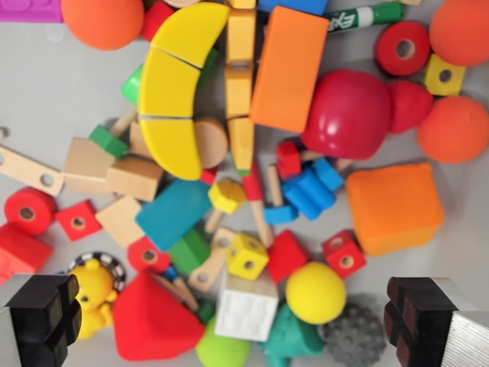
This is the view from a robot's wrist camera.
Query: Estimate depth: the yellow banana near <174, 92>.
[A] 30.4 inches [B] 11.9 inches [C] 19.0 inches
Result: B
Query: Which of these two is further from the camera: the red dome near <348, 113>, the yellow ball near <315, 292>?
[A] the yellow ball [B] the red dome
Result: A
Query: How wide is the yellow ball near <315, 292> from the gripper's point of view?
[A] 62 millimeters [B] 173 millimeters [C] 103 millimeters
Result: A
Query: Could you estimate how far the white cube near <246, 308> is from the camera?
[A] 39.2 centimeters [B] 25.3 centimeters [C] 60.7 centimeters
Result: A
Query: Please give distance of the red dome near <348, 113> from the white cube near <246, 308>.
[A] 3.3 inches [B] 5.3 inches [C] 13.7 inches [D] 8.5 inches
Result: D
